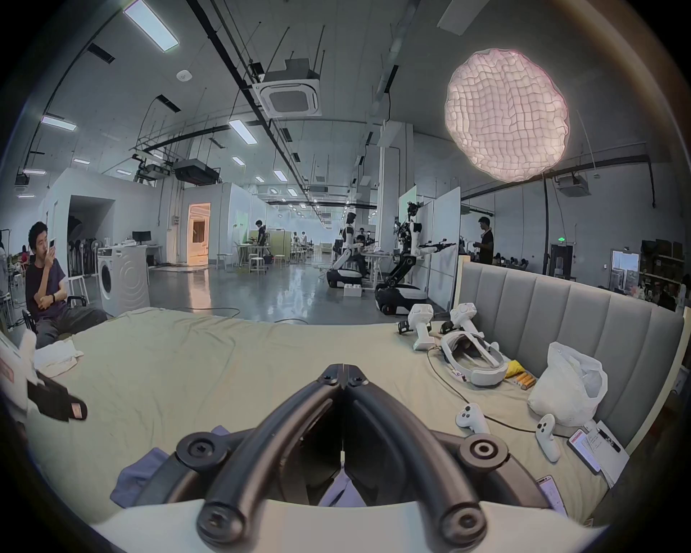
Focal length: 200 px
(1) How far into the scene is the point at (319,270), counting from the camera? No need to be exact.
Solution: Maybe 6.1 m.
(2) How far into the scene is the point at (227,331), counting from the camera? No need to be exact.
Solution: Maybe 0.8 m.
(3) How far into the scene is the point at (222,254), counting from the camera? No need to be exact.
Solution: Maybe 5.8 m.
